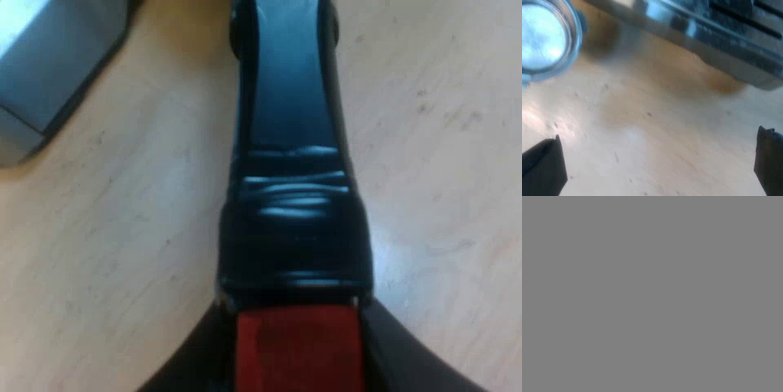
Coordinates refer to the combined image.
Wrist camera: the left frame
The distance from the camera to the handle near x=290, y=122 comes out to 9.8 cm.
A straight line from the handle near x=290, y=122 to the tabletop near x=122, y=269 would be 13.0 cm long.
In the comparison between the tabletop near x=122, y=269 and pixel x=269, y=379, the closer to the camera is pixel x=269, y=379.
